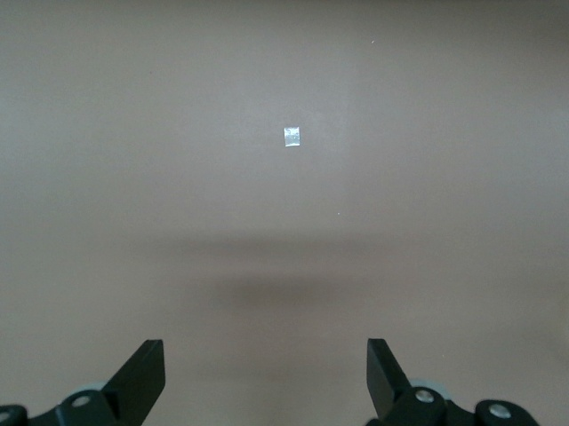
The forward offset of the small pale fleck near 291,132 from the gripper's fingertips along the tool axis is 41.2 centimetres.
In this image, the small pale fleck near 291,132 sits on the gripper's right.
